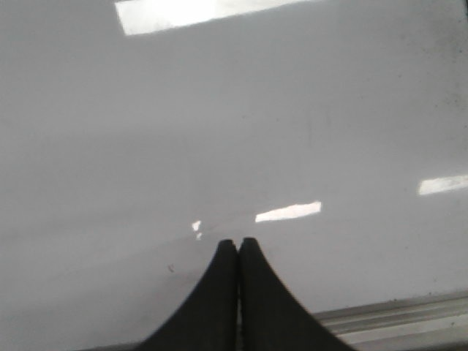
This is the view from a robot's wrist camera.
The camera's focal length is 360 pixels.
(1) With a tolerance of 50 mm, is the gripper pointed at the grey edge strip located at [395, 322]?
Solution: no
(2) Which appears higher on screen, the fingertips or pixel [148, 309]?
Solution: the fingertips
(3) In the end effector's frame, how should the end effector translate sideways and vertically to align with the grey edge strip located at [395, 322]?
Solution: 6.2 cm to the right / 3.6 cm down
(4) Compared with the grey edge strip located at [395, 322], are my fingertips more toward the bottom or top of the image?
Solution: top
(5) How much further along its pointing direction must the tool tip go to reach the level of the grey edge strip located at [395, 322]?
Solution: 1.3 cm
